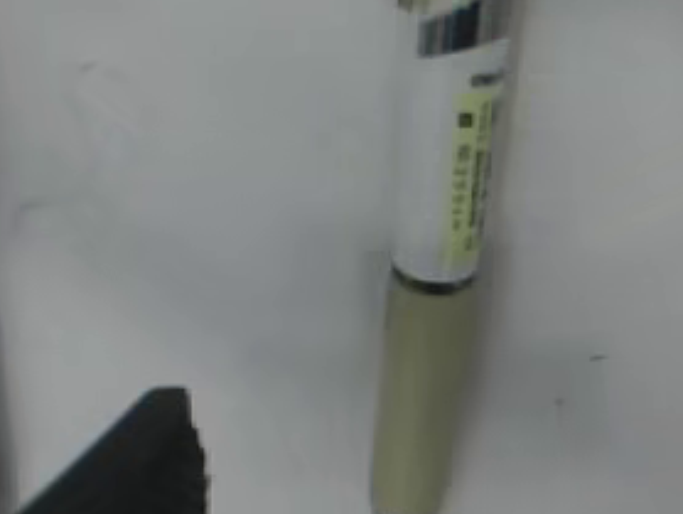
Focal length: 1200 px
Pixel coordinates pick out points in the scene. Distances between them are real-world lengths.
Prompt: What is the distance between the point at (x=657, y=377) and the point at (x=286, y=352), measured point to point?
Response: Around 5.4 cm.

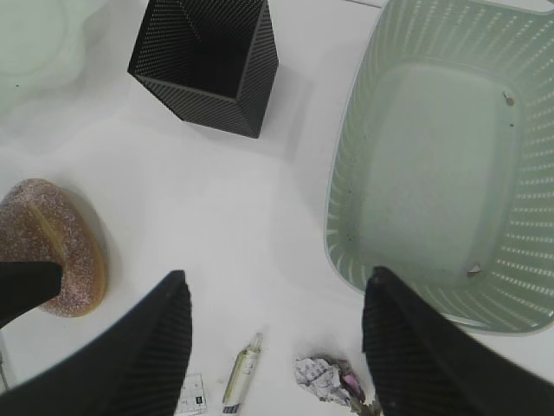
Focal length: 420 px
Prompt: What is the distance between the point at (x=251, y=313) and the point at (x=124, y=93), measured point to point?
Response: Around 22.1 cm.

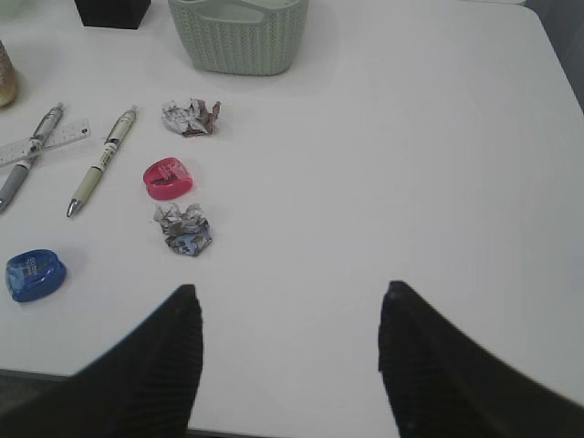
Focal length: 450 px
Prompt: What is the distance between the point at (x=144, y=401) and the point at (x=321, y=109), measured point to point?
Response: Around 44.8 cm.

